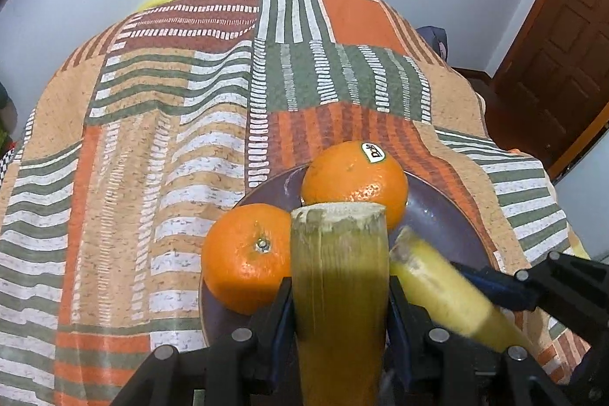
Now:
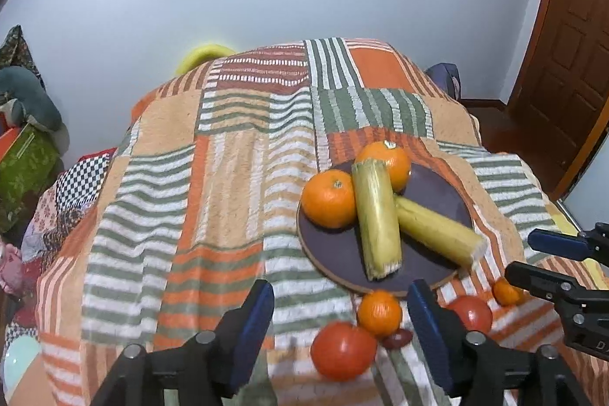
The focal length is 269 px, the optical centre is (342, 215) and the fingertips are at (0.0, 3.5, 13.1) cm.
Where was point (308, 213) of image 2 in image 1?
[212, 291]
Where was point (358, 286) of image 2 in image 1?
out of view
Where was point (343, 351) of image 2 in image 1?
out of view
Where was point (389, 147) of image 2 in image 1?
[371, 160]
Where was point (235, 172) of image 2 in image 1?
[121, 188]
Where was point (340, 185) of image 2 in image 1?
[267, 247]
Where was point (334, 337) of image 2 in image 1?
out of view
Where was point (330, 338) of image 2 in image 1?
out of view
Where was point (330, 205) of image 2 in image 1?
[248, 287]
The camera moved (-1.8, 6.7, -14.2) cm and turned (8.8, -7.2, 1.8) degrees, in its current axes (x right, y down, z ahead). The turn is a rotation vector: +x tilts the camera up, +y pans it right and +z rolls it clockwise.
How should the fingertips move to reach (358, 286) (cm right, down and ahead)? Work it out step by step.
In image 1: out of view, so can't triangulate
Depth ≈ 23.1 cm
Right of the camera ≈ 1.5 cm
Down from the camera ≈ 6.2 cm
From the fingertips = (right, down, depth) - fingertips = (1.5, 6.2, 23.1) - (0.0, 3.5, 13.1) = (1.5, 2.7, 10.0) cm
Is that point where the fingertips would close? no
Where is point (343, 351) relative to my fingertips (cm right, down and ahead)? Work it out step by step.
In image 1: out of view, so can't triangulate
Depth ≈ 17.1 cm
Right of the camera ≈ 0.1 cm
Down from the camera ≈ 9.5 cm
From the fingertips = (right, down, depth) - fingertips = (0.1, 9.5, 17.1) - (0.0, 3.5, 13.1) = (0.1, 6.0, 4.0) cm
Is that point where the fingertips would close? no
